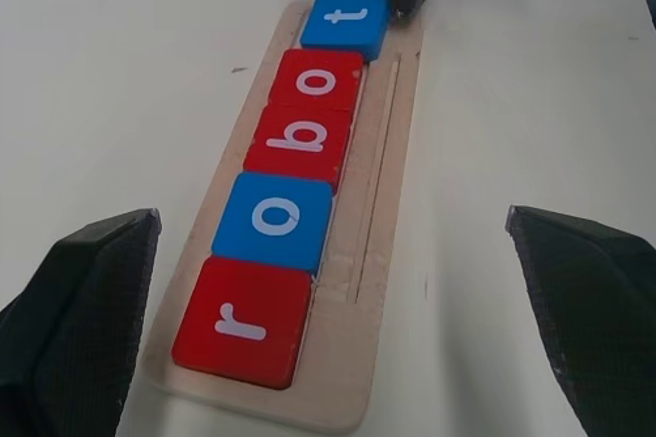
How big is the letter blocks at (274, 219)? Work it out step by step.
Physical size ≈ 2.8 cm
Endpoints: (223, 210), (326, 229)
Size in pixels = sqrt((326 - 223)^2 + (229 - 210)^2) = 105 px
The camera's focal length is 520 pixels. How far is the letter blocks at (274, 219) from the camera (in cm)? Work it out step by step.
Distance = focal length * physical size / size in pixels = 520 * 2.8 / 105 = 13.9 cm
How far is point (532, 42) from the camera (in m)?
0.19
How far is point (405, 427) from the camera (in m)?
0.11
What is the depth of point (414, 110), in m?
0.17
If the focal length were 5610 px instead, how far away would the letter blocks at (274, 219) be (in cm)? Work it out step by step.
Distance = focal length * physical size / size in pixels = 5610 * 2.8 / 105 = 149.6 cm
